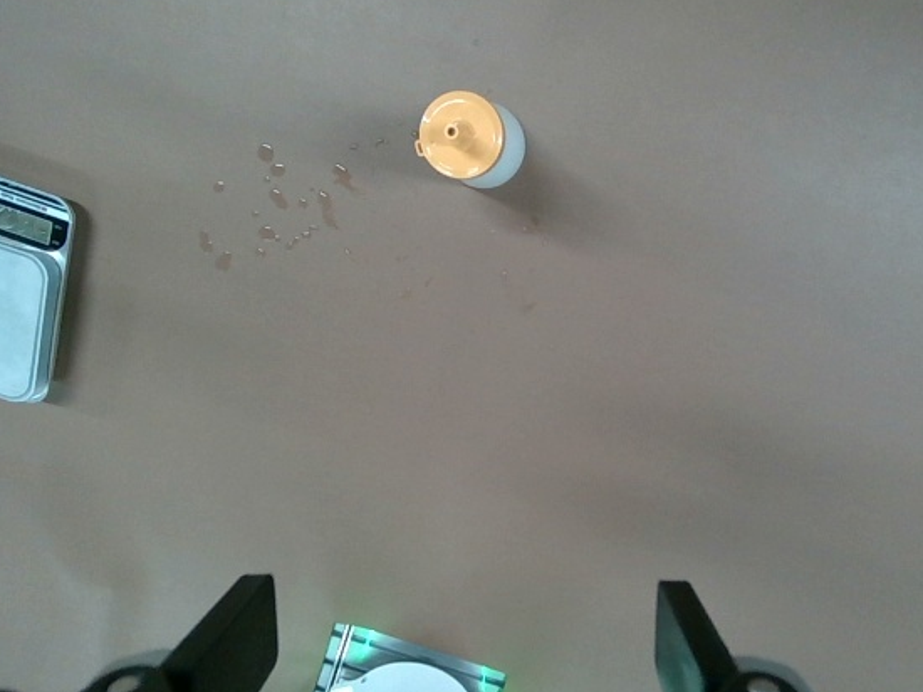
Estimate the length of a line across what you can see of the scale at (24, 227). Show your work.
True size ≈ 19.9 cm
Opposite edges: (24, 185), (24, 402)
Apparent size = 402 − 185 = 217 px
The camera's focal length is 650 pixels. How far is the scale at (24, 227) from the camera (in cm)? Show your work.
Distance from the camera = focal length × true size ÷ apparent size = 650 × 19.9 ÷ 217 = 59.6 cm
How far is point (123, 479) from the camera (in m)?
0.66
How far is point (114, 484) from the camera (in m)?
0.67
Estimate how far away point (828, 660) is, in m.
0.69
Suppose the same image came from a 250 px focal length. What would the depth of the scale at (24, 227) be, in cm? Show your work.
Distance from the camera = focal length × true size ÷ apparent size = 250 × 19.9 ÷ 217 = 22.9 cm
